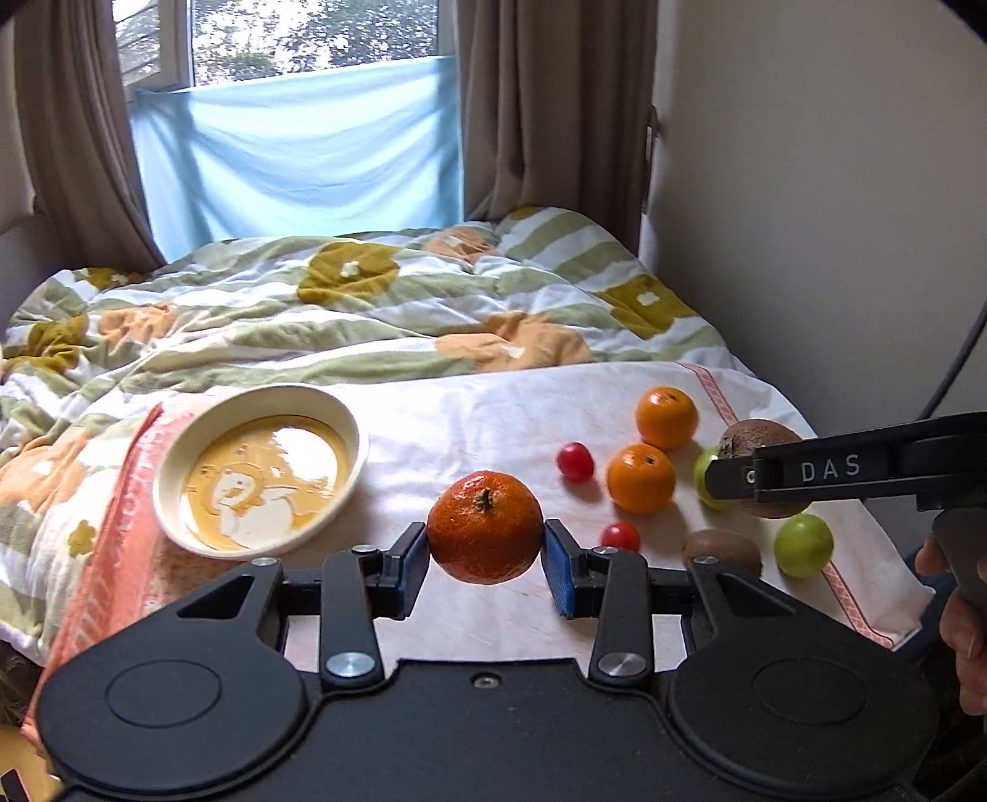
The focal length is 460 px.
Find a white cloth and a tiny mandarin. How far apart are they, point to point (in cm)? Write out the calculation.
White cloth: at (433, 430), depth ≈ 42.7 cm
Tiny mandarin: at (639, 472), depth ≈ 33.9 cm
Difference across the image ≈ 17.0 cm
Depth difference = 42.7 − 33.9 = 8.8 cm
Total distance = √(difference across the image² + depth difference²) = √(17.0² + 8.8²) = 19.1 cm
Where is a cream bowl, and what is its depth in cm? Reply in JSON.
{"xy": [276, 399], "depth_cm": 41.8}
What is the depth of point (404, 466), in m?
0.392
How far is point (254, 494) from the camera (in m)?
0.355
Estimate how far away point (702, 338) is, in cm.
81.5
